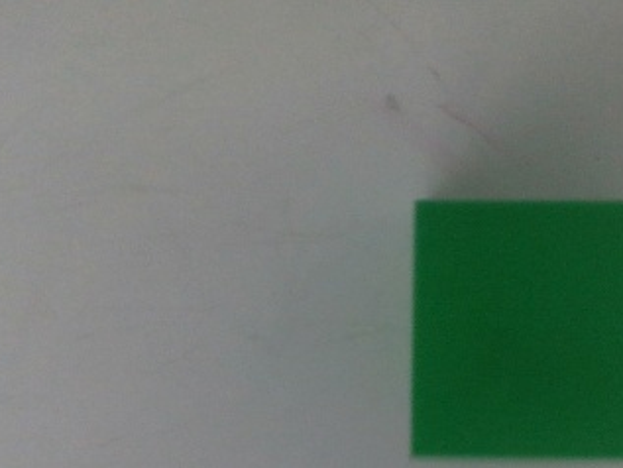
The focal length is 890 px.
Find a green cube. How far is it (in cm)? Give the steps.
Location: (541, 274)
Edges: (541, 458), (545, 204)
Apparent size = sqrt((545 - 541)^2 + (458 - 204)^2) = 254 px
Actual size: about 4.7 cm
Distance from the camera = focal length * actual size / apparent size = 890 * 4.7 / 254 = 16.5 cm
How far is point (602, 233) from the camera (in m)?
0.161
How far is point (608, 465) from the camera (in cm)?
21.8
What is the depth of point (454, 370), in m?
0.166
